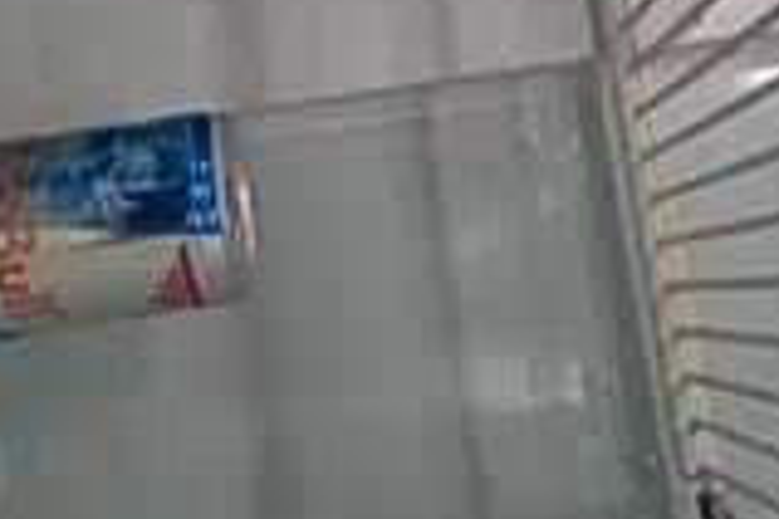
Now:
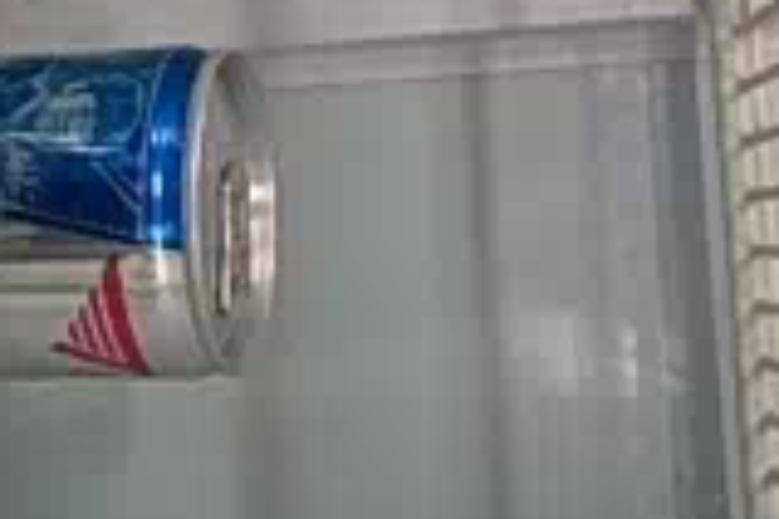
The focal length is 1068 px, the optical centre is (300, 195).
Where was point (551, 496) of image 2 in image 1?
[517, 465]
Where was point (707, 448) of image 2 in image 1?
[642, 422]
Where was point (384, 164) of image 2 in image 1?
[354, 198]
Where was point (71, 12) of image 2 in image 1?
[79, 90]
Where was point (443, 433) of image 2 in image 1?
[423, 421]
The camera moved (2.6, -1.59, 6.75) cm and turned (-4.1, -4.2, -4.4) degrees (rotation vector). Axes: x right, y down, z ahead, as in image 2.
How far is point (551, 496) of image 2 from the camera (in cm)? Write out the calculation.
Same point in image 1: (517, 465)
Lens distortion: small
Without the rotation = (517, 465) rotated by (4.1, 4.2, 4.4) degrees = (577, 408)
Parallax in y = 408 - 496 = -88 px
Pixels from centre = 408 - 195 = 213 px
Depth = (focal length × move down - pixels from centre × move ahead) / parallax = (1068 × (-1.59) - 213 × 6.75) / (-88) = (-1698.12 - 1437.75) / (-88) = -3135.87 / (-88) = 35.6 cm
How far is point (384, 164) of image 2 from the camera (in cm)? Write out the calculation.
Same point in image 1: (354, 198)
Lens distortion: small
Without the rotation = (354, 198) rotated by (4.1, 4.2, 4.4) degrees = (436, 128)
Parallax in x = 436 - 384 = 52 px
Pixels from centre = 436 - 300 = 136 px
Depth = (focal length × move right - pixels from centre × move ahead) / parallax = (1068 × 2.6 - 136 × 6.75) / 52 = (2776.8 - 918) / 52 = 1858.8 / 52 = 35.7 cm
